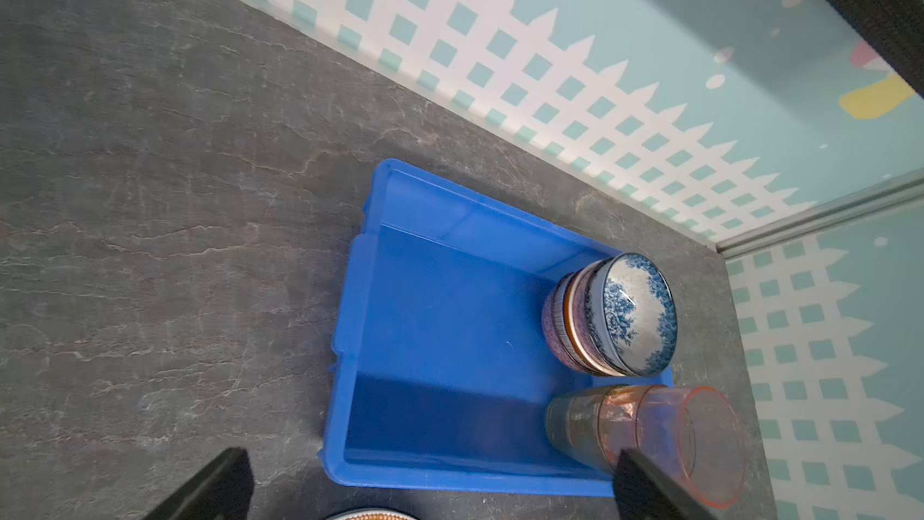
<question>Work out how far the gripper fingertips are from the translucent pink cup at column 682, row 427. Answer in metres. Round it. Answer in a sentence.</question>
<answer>The separation between the fingertips and the translucent pink cup at column 682, row 427 measures 0.30 metres.</answer>
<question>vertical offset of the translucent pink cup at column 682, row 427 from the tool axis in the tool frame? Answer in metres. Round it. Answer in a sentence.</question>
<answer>The gripper's vertical error to the translucent pink cup at column 682, row 427, expressed in its own frame, is 0.16 metres down.</answer>
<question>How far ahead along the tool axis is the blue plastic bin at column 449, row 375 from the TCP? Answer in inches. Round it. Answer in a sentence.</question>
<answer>The forward distance from the fingertips along the tool axis to the blue plastic bin at column 449, row 375 is 9 inches.</answer>
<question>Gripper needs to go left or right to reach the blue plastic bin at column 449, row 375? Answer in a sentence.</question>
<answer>Aligning the TCP with the blue plastic bin at column 449, row 375 requires a shift to the right.</answer>
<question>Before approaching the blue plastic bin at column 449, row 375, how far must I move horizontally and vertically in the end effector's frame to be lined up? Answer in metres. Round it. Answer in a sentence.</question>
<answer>The alignment correction needed for the blue plastic bin at column 449, row 375 in the end effector's frame is 0.03 metres right and 0.19 metres down.</answer>
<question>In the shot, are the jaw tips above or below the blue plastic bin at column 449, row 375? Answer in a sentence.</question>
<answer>In the shot, the jaw tips are below the blue plastic bin at column 449, row 375.</answer>
